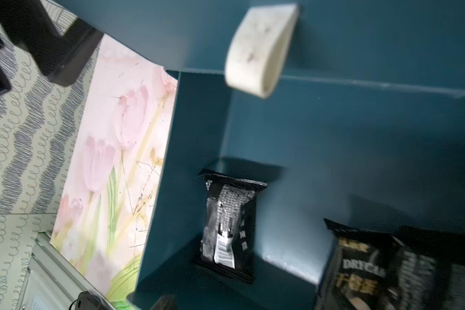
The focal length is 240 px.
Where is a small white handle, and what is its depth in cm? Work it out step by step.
Position in the image: (260, 42)
Edge pixels: (233, 37), (287, 53)
Span in the image = √((287 - 233)² + (53 - 37)²) = 56 px
Real span ≈ 1.5 cm
Depth = focal length × real span / span in the image = 240 × 1.5 / 56 = 6.4 cm
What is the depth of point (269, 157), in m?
0.196
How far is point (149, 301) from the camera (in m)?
0.176
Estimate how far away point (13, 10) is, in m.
0.115
